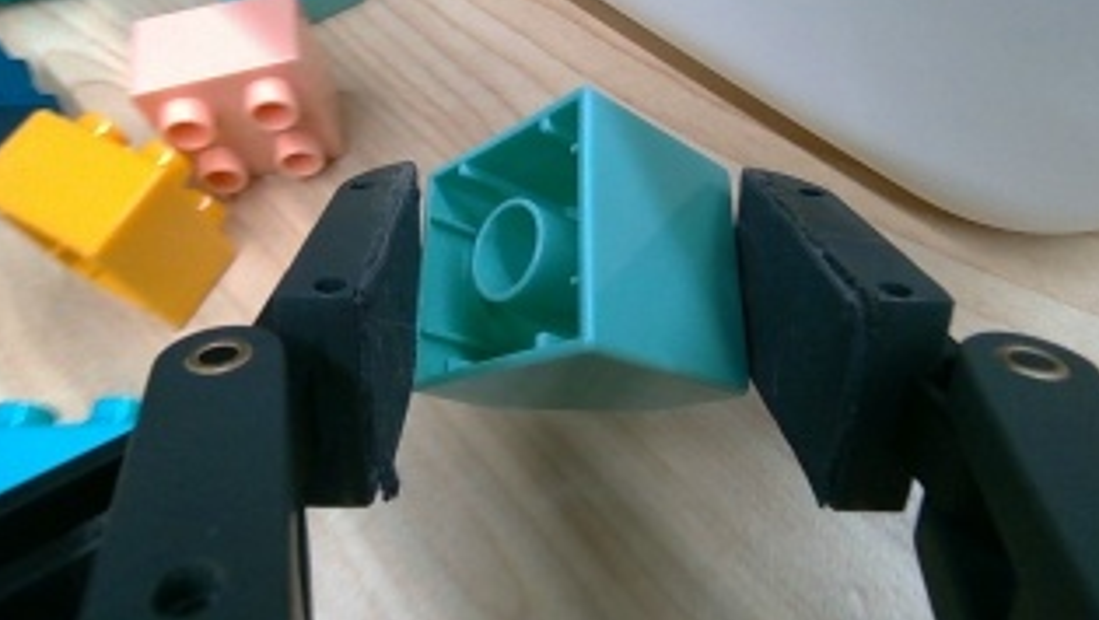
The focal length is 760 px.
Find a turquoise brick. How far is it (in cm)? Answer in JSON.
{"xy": [607, 348], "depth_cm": 8.3}
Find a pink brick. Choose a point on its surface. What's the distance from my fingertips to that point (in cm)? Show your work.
Where the fingertips would meet: at (576, 247), depth ≈ 11.2 cm
Pink brick: at (232, 78), depth ≈ 13.7 cm
Ahead = object depth - fingertip depth = 13.7 - 11.2 = 2.5 cm
Right of the fingertips ≈ -6.0 cm
Down from the fingertips ≈ -2.9 cm
Straight-line distance = √(ahead² + right² + down²) = √(2.5² + (-6.0)² + (-2.9)²) = 7.1 cm
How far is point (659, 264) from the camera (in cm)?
9.3
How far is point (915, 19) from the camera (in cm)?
10.8
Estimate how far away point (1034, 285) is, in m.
0.135
